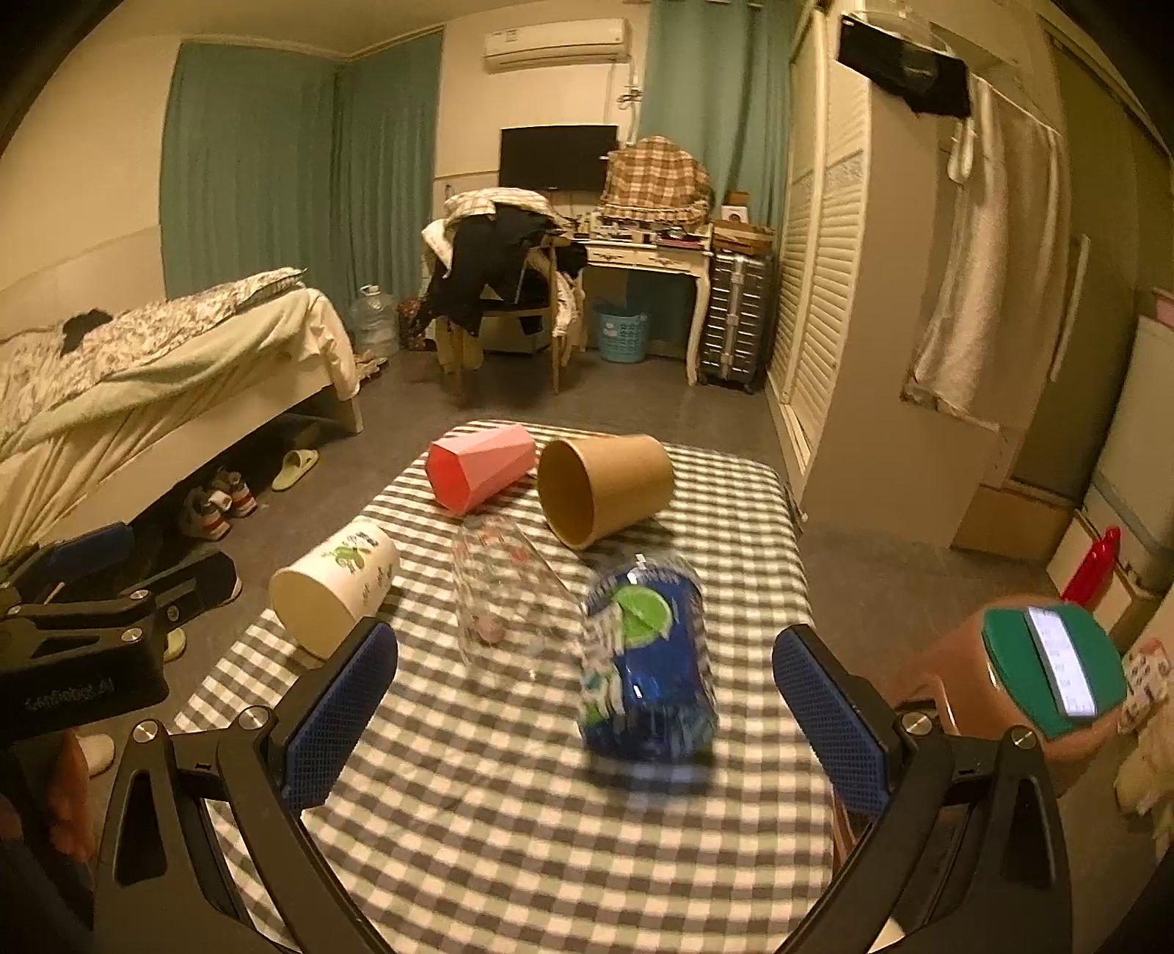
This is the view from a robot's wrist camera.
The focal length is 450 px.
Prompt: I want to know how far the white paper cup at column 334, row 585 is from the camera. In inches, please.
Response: 8.8 inches from the camera.

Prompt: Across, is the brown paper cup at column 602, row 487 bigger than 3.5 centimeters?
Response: yep

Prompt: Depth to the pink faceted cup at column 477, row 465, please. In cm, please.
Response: I'd say 37.3 centimeters.

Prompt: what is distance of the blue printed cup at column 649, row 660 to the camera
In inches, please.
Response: Approximately 7.7 inches.

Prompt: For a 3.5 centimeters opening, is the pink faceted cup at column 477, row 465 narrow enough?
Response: nope

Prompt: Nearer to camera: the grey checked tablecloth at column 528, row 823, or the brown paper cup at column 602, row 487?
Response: Should be the grey checked tablecloth.

